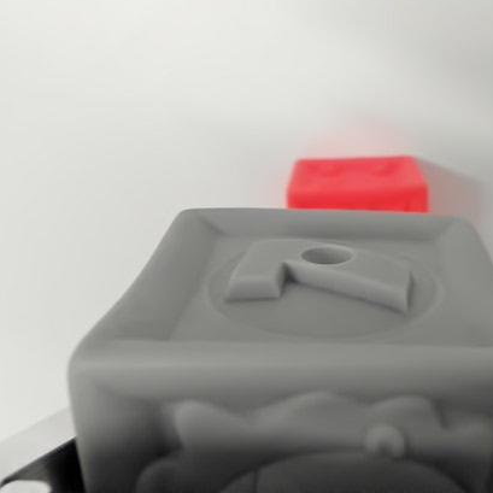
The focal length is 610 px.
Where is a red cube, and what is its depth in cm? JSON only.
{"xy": [389, 185], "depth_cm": 23.3}
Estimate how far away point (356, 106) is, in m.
0.270
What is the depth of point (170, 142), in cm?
27.5
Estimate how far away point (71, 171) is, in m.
0.279
